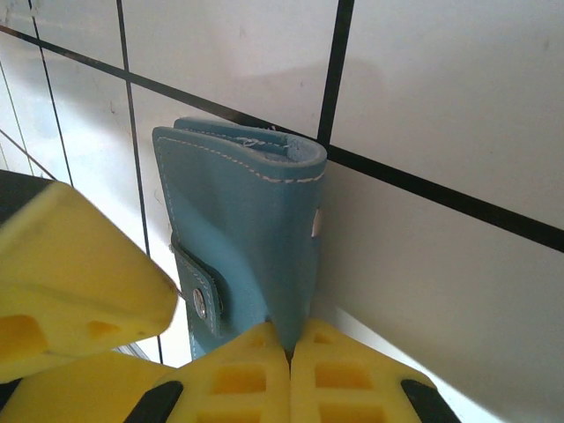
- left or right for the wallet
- Left.
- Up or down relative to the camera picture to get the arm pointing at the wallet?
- Up.
